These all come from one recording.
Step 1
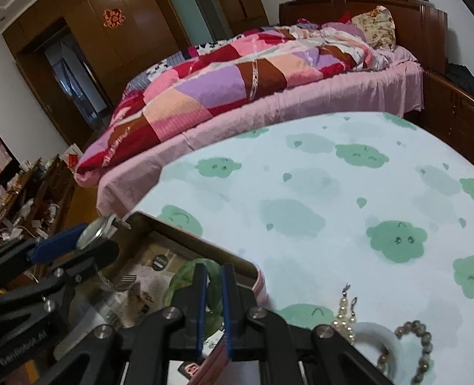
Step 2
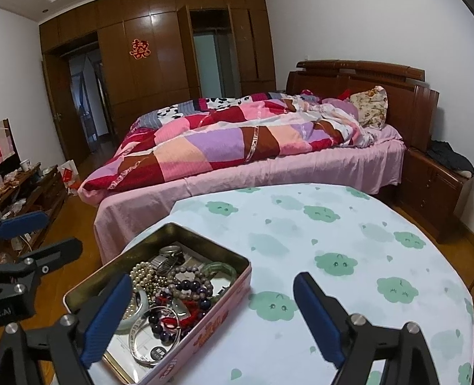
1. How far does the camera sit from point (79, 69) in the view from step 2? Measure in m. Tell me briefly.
Close to 2.98 m.
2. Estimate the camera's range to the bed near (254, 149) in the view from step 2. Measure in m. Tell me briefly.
It's roughly 1.02 m from the lens.
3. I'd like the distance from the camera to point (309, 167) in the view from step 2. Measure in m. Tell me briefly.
Depth: 1.04 m.
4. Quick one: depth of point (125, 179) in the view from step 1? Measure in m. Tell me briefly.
The camera is 0.73 m from point (125, 179) in the view from step 1.
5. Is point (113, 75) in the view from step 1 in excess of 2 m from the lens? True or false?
True.
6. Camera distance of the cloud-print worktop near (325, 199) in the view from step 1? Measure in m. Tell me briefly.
0.22 m or so.
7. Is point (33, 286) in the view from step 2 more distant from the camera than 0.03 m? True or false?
True.
